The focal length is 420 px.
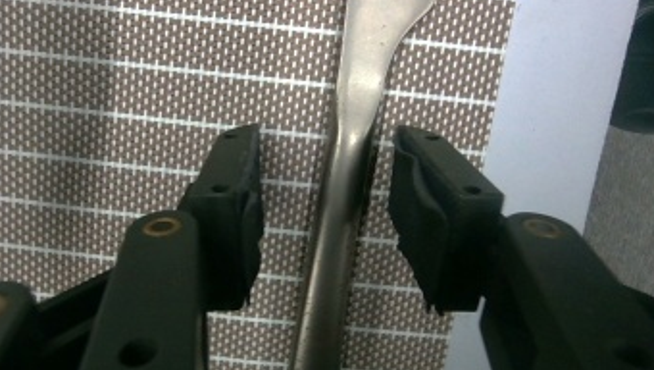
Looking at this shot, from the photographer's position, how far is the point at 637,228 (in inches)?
36.56

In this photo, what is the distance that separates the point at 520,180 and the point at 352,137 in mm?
47

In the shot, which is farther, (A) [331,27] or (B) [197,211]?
(A) [331,27]

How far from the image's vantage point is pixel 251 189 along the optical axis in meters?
0.079

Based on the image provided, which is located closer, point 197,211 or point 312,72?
point 197,211

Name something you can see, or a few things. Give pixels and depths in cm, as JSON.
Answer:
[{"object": "striped mat", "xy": [83, 91], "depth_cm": 10.3}]

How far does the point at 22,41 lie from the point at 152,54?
0.109 feet

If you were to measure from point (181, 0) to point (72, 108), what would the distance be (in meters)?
0.040

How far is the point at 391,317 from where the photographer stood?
12.1 centimetres

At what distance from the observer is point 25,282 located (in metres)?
0.112

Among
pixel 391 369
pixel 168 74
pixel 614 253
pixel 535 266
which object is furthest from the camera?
pixel 614 253

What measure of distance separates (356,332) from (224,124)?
6.9 cm

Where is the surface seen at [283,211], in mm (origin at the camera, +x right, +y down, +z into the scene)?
(-12, 7, 113)

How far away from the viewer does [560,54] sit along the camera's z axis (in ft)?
0.358

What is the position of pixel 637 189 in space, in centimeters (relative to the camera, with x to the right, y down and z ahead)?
(64.6, 1.0, 91.2)

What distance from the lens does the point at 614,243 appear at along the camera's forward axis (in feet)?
3.065

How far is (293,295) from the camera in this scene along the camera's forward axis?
4.65 inches

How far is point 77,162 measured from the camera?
106mm
